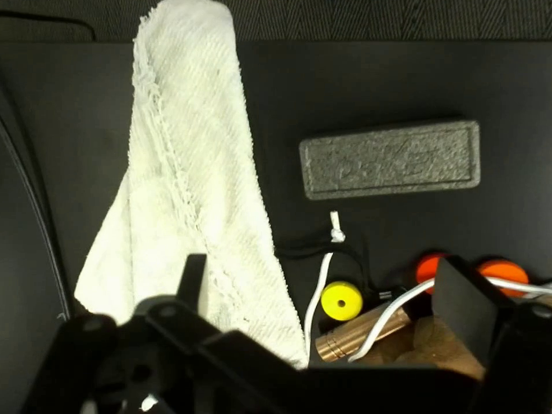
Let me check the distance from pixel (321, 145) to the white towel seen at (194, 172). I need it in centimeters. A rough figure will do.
About 11 centimeters, straight-line.

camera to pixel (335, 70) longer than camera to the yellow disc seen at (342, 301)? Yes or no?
no

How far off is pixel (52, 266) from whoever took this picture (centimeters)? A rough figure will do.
About 46 centimeters from the camera.

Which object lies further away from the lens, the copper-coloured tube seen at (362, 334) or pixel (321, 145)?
The copper-coloured tube seen at (362, 334), by depth.

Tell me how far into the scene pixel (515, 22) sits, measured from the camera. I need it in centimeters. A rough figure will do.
It's roughly 98 centimeters from the lens.

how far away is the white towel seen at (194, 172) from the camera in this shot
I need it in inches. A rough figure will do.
Close to 14 inches.

